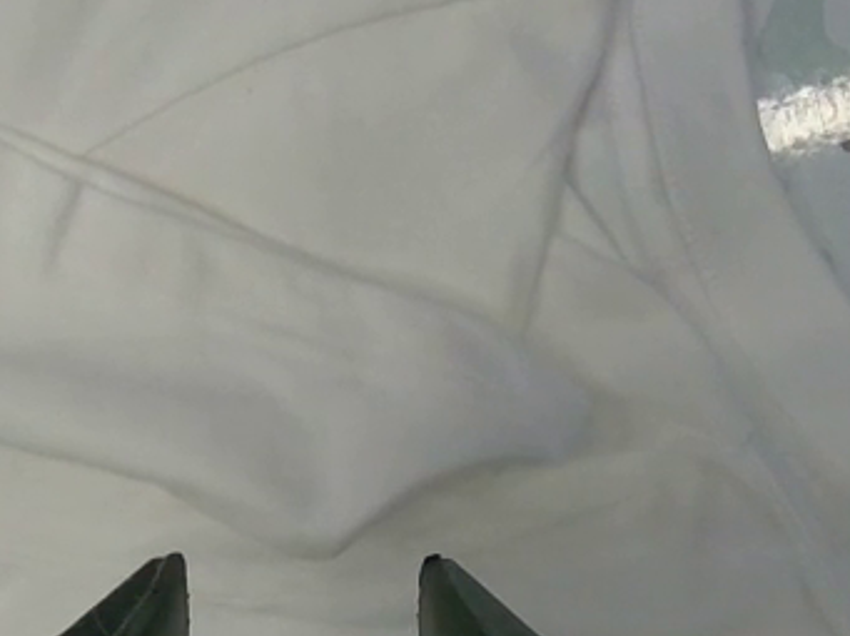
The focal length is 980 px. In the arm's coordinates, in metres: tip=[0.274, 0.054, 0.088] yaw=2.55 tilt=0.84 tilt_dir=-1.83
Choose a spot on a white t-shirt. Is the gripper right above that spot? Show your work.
White t-shirt: at (302, 223)
Spot straight below the gripper: (381, 535)
Gap right in the picture: about -0.026 m
Gap up in the picture: about 0.066 m
Picture right, in the arm's axes = (cos(yaw), sin(yaw)) = (cos(2.55), sin(2.55)) = (-0.830, 0.558)
Picture up, in the arm's axes = (-sin(yaw), cos(yaw)) = (-0.558, -0.830)
Move = gap right * picture right + gap up * picture up = -0.026 * (-0.830, 0.558) + 0.066 * (-0.558, -0.830) = (-0.015, -0.069) m
New position = tip + move = (0.274, 0.054) + (-0.015, -0.069) = (0.259, -0.015) m
Distance to move = sqrt((-0.015)^2 + (-0.069)^2) = 0.071 m
Lined up (within 0.02 m)? 0.071 >= 0.02, so no
